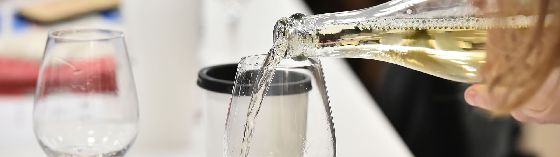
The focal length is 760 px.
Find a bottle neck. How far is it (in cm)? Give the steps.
Position in the image: (295, 37)
Edge pixels: (293, 14), (298, 60)
Span in pixels = sqrt((298 - 293)**2 + (60 - 14)**2) = 46 px
True span ~ 3.1 cm
Depth = focal length * true span / span in pixels = 760 * 3.1 / 46 = 51.2 cm
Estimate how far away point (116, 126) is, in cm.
57.8
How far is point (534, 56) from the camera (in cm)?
51.3
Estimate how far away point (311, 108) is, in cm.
48.5
